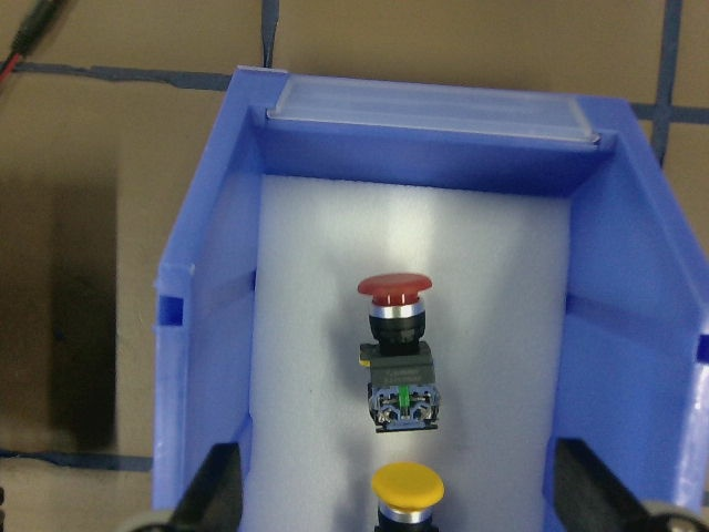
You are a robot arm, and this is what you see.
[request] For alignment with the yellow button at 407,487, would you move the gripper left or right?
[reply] right
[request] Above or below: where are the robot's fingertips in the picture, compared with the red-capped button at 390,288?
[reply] below
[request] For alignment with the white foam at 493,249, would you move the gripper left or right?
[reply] right
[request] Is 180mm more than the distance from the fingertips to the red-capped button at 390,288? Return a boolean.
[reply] true
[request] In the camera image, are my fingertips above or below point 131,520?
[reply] above
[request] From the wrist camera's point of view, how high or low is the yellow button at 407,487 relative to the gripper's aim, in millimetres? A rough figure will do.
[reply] down 69mm
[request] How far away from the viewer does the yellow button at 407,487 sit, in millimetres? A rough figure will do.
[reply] around 269mm
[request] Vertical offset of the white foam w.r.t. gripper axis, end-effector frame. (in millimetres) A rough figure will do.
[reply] up 52mm
